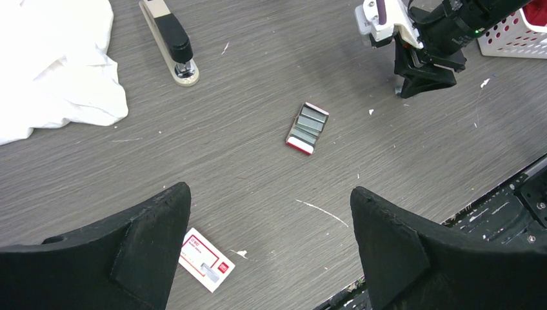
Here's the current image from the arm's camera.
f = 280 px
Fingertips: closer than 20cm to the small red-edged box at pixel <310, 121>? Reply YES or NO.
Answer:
NO.
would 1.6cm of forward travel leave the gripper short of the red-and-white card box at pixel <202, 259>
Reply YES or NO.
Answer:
YES.
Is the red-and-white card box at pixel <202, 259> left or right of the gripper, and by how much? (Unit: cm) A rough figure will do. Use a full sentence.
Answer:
The horizontal offset in the image from the tool tip to the red-and-white card box at pixel <202, 259> is 8cm left.
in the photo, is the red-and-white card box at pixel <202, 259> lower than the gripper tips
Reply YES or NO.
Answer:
YES.
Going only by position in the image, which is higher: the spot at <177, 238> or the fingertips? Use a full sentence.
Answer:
In the image, the fingertips appear higher than the spot at <177, 238>.
